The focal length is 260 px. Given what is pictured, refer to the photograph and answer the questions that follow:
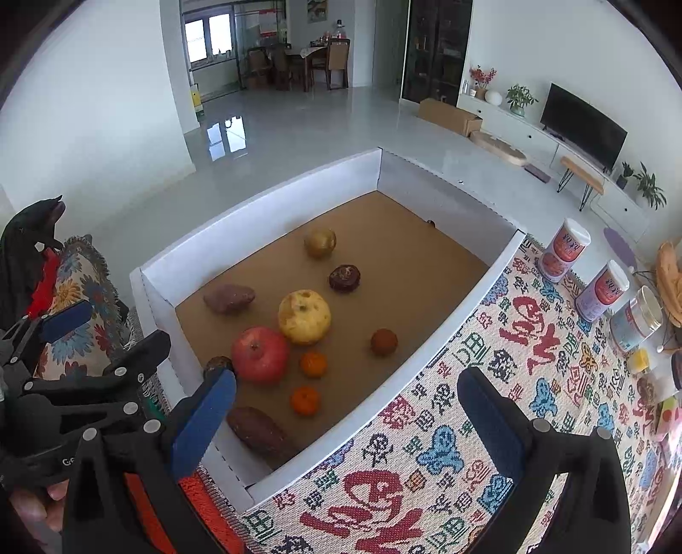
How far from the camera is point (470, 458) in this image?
0.24 metres

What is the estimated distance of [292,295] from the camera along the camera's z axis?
0.30m

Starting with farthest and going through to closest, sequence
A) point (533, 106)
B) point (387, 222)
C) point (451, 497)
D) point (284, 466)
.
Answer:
point (533, 106) → point (387, 222) → point (451, 497) → point (284, 466)

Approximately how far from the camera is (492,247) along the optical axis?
0.38 meters

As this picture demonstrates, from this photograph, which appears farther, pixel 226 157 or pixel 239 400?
pixel 226 157

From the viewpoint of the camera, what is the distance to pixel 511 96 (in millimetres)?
1644

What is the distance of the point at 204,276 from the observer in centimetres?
35.7

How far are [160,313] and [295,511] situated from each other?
0.28 meters

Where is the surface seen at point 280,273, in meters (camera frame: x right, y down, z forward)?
(-0.096, -0.029, 0.383)

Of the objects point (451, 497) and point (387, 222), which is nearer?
point (451, 497)

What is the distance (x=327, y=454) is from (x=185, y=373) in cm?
16.4

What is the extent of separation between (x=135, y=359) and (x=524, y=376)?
0.42 m

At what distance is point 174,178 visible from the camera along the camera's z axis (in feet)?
4.86

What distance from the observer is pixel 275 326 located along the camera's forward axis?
0.33 meters

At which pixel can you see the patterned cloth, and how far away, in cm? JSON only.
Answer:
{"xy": [533, 341], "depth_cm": 32.5}

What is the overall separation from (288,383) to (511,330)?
324 millimetres

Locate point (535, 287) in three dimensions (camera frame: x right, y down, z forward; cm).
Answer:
(34.3, -1.0, 38.3)

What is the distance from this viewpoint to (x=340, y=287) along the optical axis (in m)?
0.36
